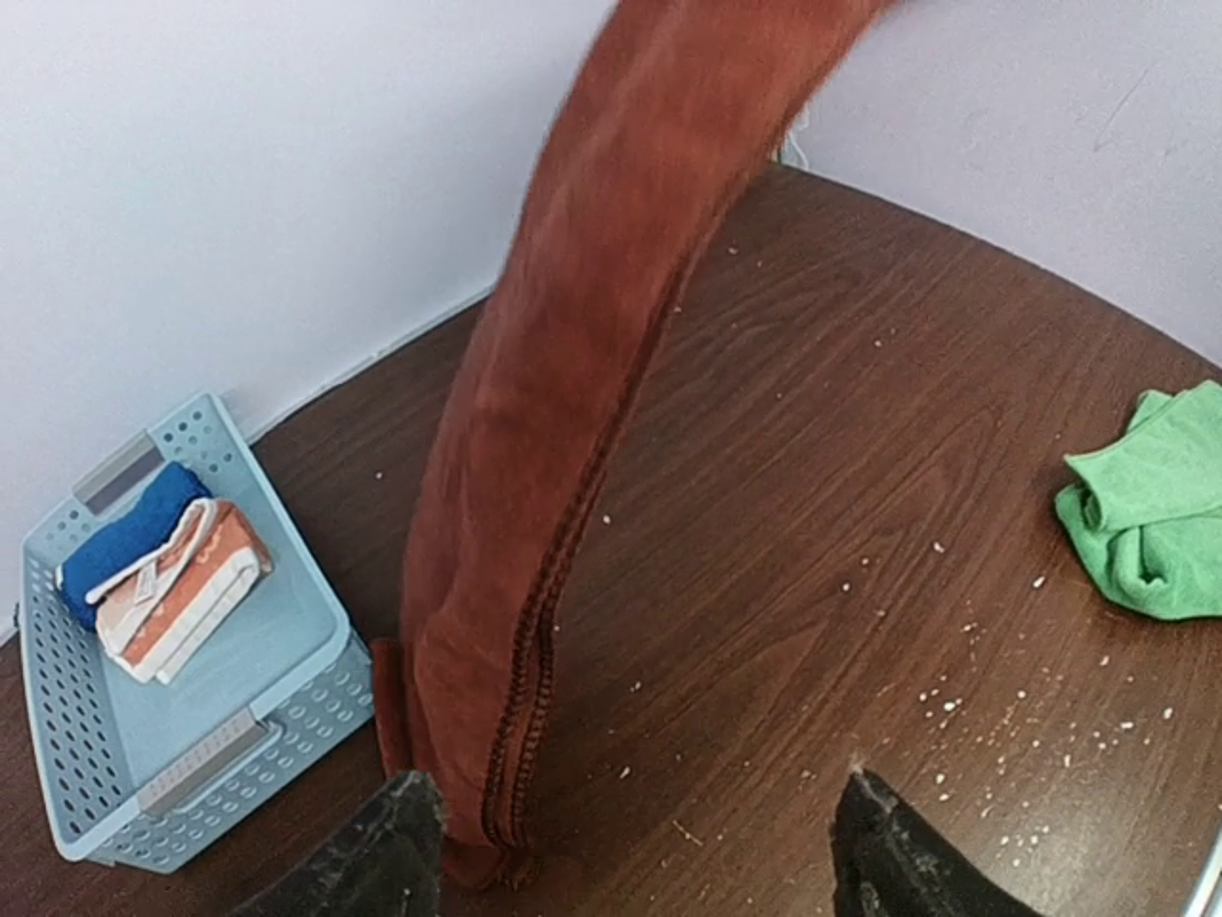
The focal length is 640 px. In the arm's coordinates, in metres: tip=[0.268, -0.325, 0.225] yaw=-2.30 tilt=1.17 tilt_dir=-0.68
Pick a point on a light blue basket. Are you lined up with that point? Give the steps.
Light blue basket: at (107, 768)
Where the gripper would land if lowered straight down: (686, 909)
Offset right in the image ≈ -0.347 m
Offset up in the image ≈ 0.032 m
Image right, in the arm's axes = (cos(yaw), sin(yaw)) = (cos(-2.30), sin(-2.30)) = (-0.666, -0.746)
Image up, in the arm's axes = (-sin(yaw), cos(yaw)) = (0.746, -0.666)
Move = offset right * image right + offset up * image up = -0.347 * (-0.666, -0.746) + 0.032 * (0.746, -0.666) = (0.255, 0.238) m
New position = tip + move = (0.268, -0.325) + (0.255, 0.238) = (0.523, -0.087) m
Distance to move = sqrt(0.255^2 + 0.238^2) = 0.349 m
Lined up (within 0.02 m)? 0.349 >= 0.02, so no
